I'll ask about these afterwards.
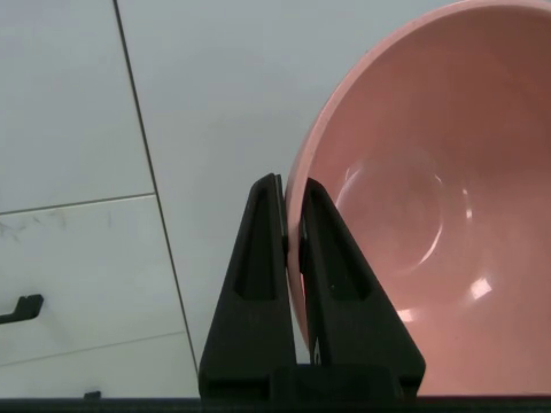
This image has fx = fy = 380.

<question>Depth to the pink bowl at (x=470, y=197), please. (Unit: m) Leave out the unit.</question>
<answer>0.169</answer>
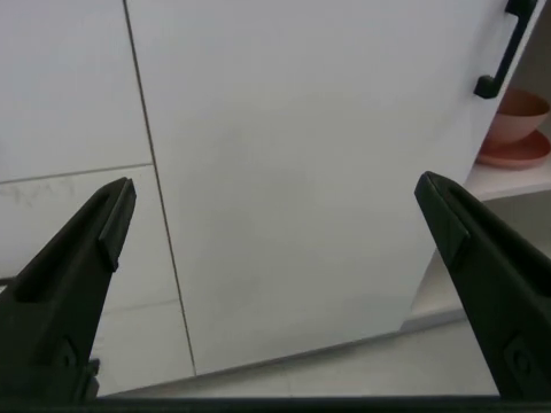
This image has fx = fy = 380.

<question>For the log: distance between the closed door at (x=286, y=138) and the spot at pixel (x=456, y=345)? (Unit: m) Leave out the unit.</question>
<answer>0.663</answer>
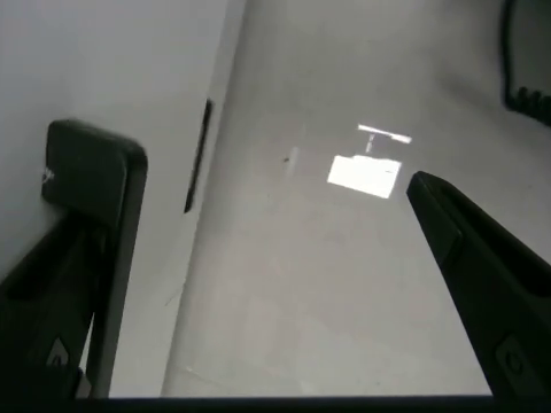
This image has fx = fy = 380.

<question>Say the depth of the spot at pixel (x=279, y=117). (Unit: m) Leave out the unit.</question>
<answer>0.484</answer>
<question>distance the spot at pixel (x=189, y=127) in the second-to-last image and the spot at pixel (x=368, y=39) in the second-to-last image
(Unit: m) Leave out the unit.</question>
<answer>0.175</answer>
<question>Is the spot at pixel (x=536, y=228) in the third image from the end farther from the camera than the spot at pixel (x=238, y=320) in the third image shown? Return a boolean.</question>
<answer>False</answer>
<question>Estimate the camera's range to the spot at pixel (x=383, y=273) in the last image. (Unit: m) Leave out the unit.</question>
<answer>0.524</answer>
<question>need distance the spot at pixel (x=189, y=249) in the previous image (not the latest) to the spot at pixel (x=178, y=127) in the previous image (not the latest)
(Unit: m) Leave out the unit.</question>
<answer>0.153</answer>
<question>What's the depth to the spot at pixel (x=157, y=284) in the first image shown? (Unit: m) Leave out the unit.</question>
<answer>0.381</answer>
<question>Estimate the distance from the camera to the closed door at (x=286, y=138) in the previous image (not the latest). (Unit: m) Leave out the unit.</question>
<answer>0.373</answer>
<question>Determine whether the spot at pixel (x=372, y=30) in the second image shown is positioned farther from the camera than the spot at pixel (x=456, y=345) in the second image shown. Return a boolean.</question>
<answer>False</answer>
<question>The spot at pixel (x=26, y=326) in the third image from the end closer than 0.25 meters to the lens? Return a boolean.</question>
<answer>False</answer>
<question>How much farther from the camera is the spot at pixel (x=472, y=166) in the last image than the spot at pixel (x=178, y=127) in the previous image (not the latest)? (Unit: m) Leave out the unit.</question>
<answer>0.133</answer>
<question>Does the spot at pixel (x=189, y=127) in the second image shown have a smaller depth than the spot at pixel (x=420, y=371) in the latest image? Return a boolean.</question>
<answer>True</answer>
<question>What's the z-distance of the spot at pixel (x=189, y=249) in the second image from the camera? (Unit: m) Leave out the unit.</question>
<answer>0.430</answer>
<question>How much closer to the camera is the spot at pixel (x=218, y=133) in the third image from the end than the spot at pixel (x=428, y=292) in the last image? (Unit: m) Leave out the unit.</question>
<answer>0.231</answer>
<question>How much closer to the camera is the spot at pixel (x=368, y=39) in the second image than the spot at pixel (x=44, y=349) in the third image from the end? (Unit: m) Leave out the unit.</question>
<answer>0.074</answer>
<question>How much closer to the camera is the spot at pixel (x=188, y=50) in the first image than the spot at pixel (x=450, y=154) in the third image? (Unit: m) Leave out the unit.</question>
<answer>0.219</answer>
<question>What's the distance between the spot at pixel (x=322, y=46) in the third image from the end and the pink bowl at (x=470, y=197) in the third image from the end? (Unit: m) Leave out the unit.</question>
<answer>0.158</answer>
